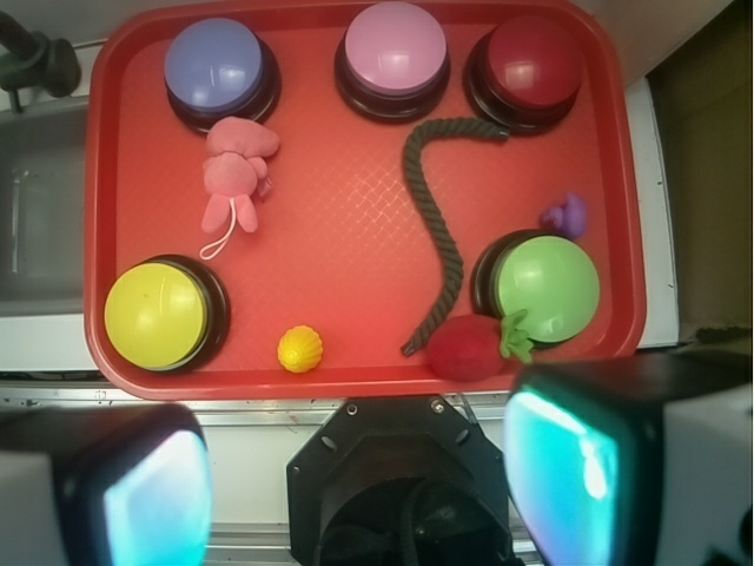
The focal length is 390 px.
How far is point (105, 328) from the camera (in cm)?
26.4
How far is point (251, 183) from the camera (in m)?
0.266
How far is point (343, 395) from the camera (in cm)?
28.0
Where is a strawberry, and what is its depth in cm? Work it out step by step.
Location: (468, 348)
Edges: (425, 353), (498, 344)
Apparent size = √((498 - 425)² + (353 - 344)²) = 74 px
Physical size ≈ 5.1 cm
Depth = focal length · physical size / apparent size = 390 · 5.1 / 74 = 26.9 cm
